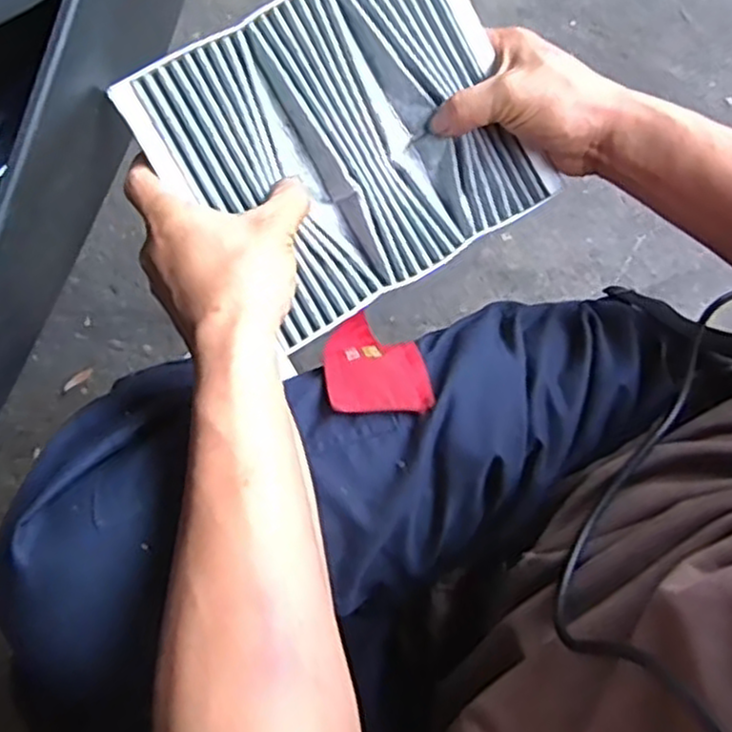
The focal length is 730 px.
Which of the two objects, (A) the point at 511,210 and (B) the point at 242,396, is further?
(A) the point at 511,210

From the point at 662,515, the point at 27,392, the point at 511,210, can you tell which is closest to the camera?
the point at 662,515

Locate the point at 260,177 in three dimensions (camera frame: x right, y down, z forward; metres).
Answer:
(-0.070, -0.126, 0.469)

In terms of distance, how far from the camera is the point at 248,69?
452mm

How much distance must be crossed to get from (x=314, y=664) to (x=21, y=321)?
0.282 metres

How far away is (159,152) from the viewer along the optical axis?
44.3 cm

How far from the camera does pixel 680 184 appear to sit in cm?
43.5

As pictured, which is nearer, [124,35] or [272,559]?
[272,559]

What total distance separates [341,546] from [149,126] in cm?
27.5

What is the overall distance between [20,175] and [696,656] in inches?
15.29

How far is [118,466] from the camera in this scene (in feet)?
1.390

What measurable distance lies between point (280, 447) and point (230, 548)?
0.058 metres

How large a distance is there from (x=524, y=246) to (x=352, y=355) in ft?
1.912

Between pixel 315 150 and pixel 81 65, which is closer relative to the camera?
pixel 81 65

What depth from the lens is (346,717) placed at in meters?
0.344

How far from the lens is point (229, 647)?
0.327 meters

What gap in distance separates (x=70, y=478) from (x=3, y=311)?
0.109 m

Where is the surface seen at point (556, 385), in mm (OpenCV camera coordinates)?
(115, 8, 462)

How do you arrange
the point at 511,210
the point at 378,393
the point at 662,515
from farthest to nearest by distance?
the point at 511,210
the point at 378,393
the point at 662,515

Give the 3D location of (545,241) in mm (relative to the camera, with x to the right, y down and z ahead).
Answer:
(244, -174, 997)

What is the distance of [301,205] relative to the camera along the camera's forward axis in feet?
1.457

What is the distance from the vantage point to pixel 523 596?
1.398ft

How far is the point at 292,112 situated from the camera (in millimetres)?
468
